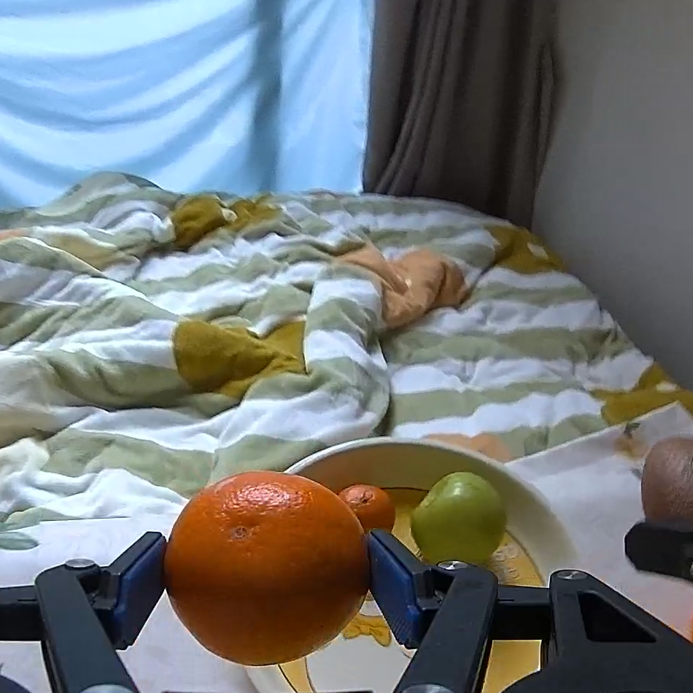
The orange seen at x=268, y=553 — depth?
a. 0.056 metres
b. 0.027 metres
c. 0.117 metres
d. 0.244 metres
c.
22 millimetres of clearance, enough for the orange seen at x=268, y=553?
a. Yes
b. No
b.
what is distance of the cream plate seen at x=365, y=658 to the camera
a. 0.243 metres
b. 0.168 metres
a.
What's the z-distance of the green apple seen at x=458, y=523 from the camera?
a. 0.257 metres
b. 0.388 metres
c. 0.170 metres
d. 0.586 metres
a.
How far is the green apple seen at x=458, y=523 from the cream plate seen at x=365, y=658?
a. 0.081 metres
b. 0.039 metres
a.
